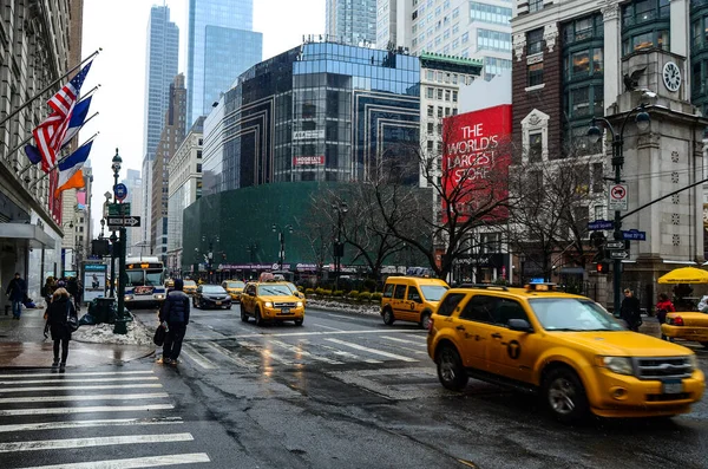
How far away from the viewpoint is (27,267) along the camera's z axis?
34.1m

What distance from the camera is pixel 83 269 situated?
3681 centimetres

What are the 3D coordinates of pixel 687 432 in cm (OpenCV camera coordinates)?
(415, 247, 788)

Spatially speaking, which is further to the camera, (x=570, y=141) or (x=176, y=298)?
(x=570, y=141)

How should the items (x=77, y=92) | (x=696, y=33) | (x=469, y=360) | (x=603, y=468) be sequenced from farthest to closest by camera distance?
(x=696, y=33), (x=77, y=92), (x=469, y=360), (x=603, y=468)

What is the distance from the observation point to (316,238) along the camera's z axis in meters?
73.0

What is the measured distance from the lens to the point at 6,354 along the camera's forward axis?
14.8m

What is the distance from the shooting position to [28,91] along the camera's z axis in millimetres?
30750

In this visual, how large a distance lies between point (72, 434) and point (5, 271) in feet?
92.1

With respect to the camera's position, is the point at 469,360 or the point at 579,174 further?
the point at 579,174

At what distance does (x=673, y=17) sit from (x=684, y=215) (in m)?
36.6

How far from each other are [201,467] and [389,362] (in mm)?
8415

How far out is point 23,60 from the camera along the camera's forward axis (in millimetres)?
27438

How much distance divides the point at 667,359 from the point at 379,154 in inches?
1385

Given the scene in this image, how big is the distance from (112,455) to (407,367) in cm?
766

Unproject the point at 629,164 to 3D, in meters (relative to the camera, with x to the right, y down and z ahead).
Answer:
(12.72, -3.21, 29.27)

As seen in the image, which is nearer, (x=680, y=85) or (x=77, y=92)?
(x=77, y=92)

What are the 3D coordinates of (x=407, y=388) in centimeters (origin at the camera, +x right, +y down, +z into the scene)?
(93, 265, 1094)

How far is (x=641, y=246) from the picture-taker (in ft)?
95.7

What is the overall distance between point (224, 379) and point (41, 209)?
28.7 m

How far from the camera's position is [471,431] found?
7.87 metres

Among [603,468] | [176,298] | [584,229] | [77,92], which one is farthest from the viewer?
[584,229]

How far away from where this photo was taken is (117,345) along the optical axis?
1728 centimetres
